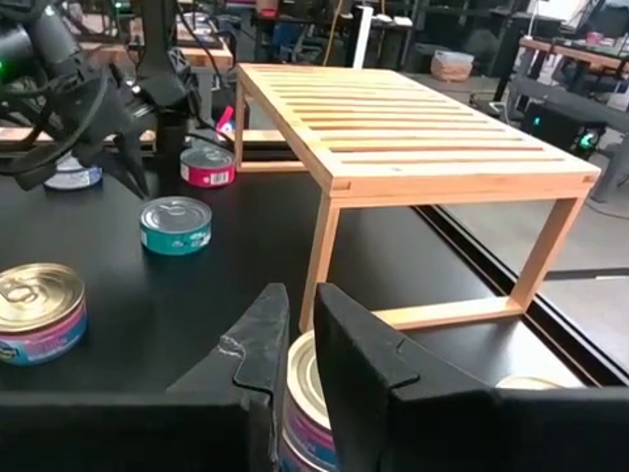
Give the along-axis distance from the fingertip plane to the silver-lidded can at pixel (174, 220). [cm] About 36.9 centimeters.
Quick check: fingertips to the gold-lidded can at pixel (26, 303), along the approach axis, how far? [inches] About 8.0 inches.
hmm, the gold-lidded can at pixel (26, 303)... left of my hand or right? Left.
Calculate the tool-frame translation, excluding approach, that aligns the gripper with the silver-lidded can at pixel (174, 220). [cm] Left: 12.1 centimeters and down: 10.5 centimeters.
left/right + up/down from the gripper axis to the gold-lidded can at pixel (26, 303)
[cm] Left: 20.8 centimeters and down: 11.9 centimeters.
